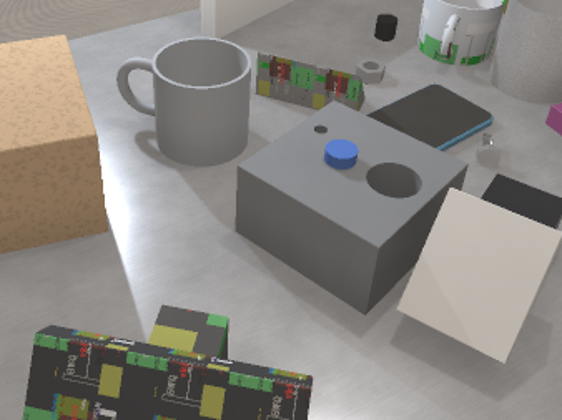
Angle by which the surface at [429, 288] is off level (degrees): 48°
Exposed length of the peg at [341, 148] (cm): 1 cm
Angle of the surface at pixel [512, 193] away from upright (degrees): 90°
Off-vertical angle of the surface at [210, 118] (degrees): 0°
